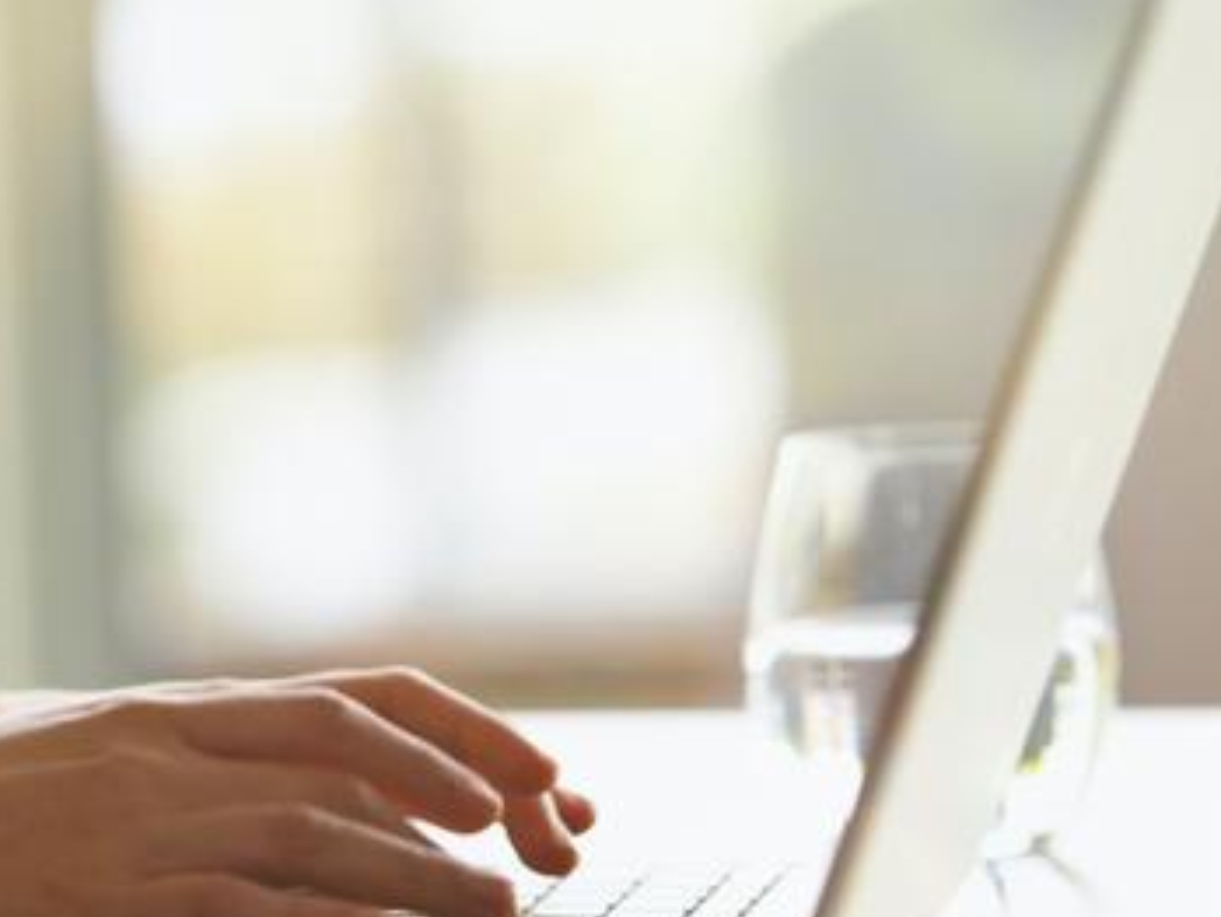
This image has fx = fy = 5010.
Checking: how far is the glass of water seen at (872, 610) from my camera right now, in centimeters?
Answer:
Looks like 146.8cm.
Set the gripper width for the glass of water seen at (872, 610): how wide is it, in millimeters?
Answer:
Somewhere near 101mm.
